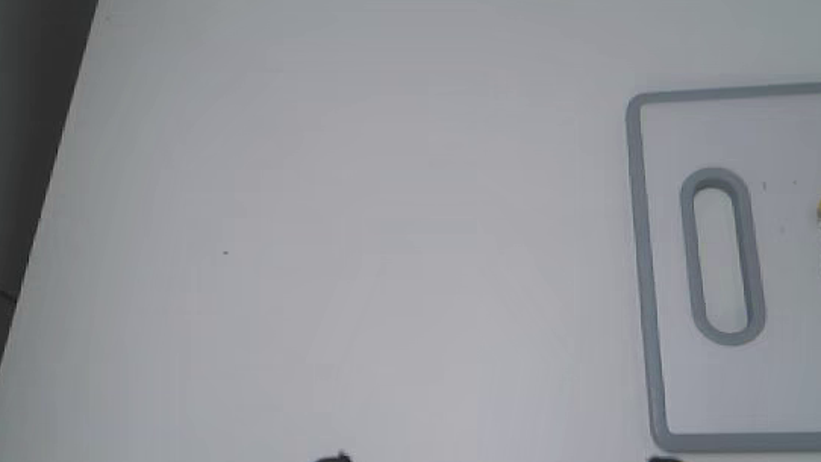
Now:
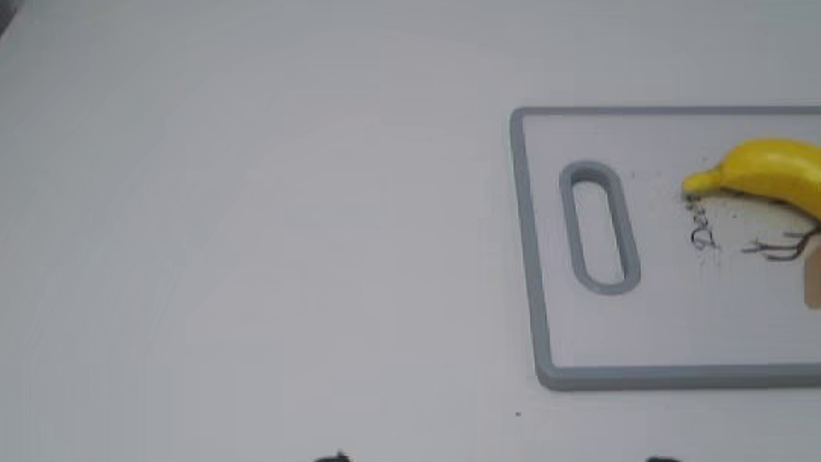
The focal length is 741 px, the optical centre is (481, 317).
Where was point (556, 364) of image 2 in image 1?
[672, 429]
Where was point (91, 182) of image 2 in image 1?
[213, 215]
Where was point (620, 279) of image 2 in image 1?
[742, 327]
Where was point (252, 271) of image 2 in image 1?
[373, 319]
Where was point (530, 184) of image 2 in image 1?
[649, 201]
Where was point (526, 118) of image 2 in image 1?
[646, 108]
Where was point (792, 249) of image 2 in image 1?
out of view
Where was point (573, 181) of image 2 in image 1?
[695, 191]
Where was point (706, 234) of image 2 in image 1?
out of view
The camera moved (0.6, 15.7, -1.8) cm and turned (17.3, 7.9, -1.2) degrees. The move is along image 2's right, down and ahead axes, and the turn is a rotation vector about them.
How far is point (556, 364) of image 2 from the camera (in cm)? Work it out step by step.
In image 1: (672, 429)
Lens distortion: small
Corrected for the turn = (672, 429) rotated by (-17.3, -7.9, 1.2) degrees = (574, 674)
Parallax in y = 674 - 364 = 310 px
Pixels from centre = 674 - 317 = 357 px
Depth = (focal length × move down - pixels from centre × move ahead) / parallax = (741 × 15.7 - 357 × (-1.8)) / 310 = (11633.7 - (-642.6)) / 310 = 12276.3 / 310 = 39.6 cm
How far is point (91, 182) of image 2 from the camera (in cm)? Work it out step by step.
In image 1: (213, 215)
Lens distortion: small
Corrected for the turn = (213, 215) rotated by (-17.3, -7.9, 1.2) degrees = (89, 434)
Parallax in y = 434 - 182 = 252 px
Pixels from centre = 434 - 317 = 117 px
Depth = (focal length × move down - pixels from centre × move ahead) / parallax = (741 × 15.7 - 117 × (-1.8)) / 252 = (11633.7 - (-210.6)) / 252 = 11844.3 / 252 = 47.0 cm
